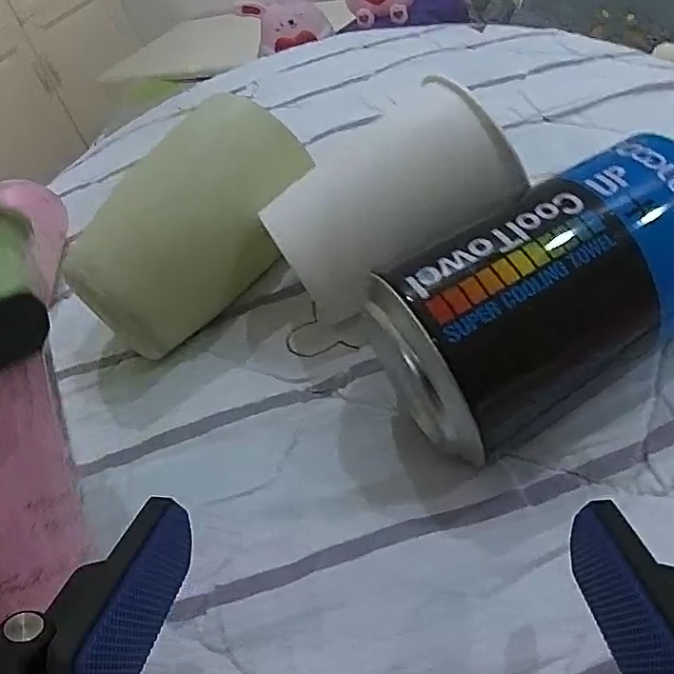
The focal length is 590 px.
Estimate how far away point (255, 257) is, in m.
0.24
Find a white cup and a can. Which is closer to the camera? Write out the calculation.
White cup: at (390, 186), depth ≈ 19.8 cm
Can: at (491, 327), depth ≈ 14.3 cm
Comparison: 14.3 < 19.8
Closer to the camera: can
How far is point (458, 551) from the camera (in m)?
0.16
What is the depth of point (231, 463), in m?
0.20
